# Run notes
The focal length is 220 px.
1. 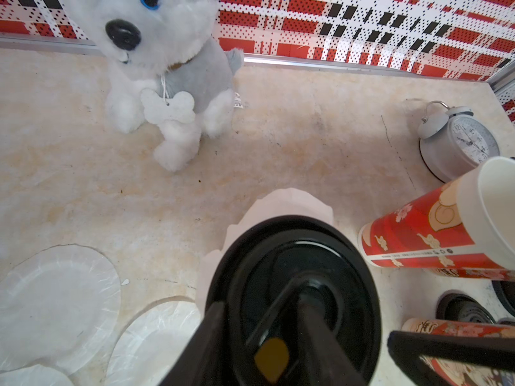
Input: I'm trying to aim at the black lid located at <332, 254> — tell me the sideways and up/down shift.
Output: right: 0.034 meters / up: 0.016 meters
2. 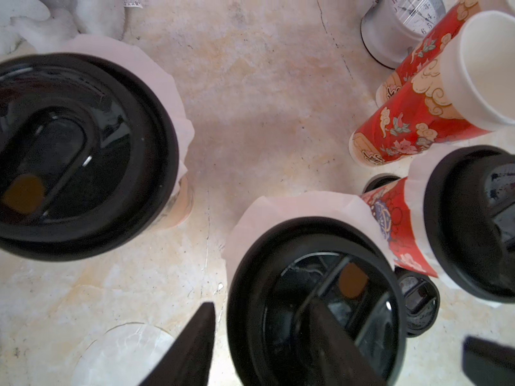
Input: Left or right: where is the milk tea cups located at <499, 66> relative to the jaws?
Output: right
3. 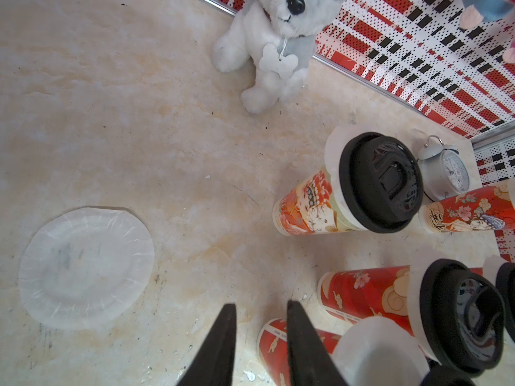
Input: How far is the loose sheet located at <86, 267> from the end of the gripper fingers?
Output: 0.236 meters
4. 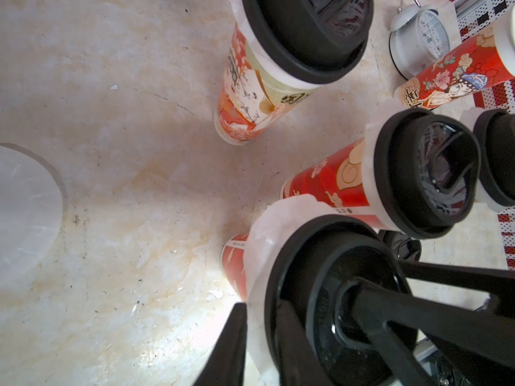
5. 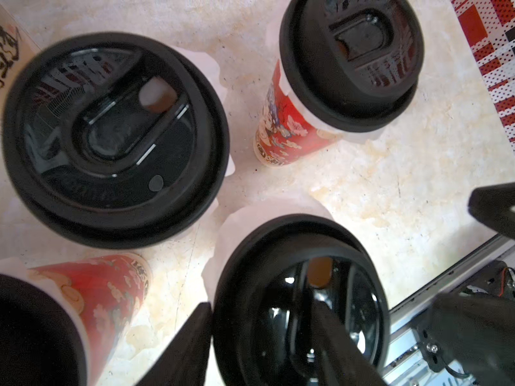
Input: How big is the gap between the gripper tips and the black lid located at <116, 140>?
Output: 0.090 meters
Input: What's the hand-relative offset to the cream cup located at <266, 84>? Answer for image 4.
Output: right: 0.004 meters / up: 0.081 meters / forward: 0.105 meters
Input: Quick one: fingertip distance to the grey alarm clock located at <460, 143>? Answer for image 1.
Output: 0.448 meters
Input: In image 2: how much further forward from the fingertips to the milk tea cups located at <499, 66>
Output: 0.147 meters
